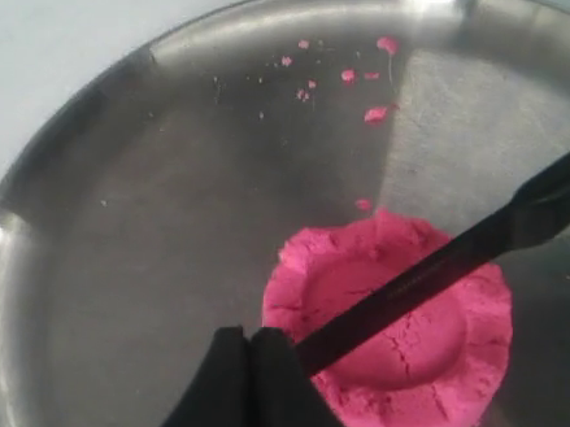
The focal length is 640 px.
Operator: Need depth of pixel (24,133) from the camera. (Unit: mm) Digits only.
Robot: 280
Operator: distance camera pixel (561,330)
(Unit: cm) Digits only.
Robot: 20
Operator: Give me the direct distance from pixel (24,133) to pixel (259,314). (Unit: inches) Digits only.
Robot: 6
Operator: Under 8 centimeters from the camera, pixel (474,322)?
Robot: nope
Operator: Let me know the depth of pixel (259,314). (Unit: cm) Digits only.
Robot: 21
